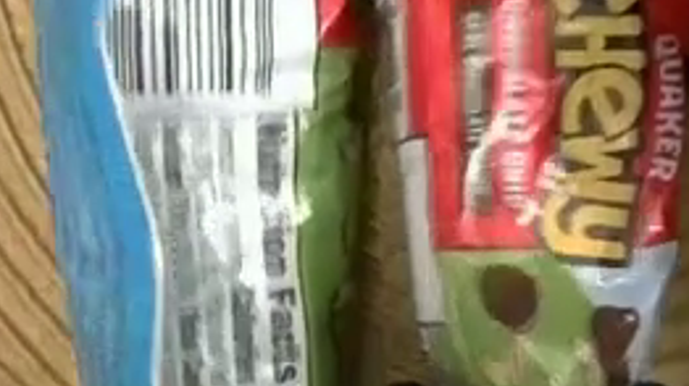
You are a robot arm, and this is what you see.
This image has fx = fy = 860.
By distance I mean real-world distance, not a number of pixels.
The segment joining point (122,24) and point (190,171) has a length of 16mm.
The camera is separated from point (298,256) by 98mm.
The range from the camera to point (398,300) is 108mm.
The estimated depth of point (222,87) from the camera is 93mm.
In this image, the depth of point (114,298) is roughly 96mm.
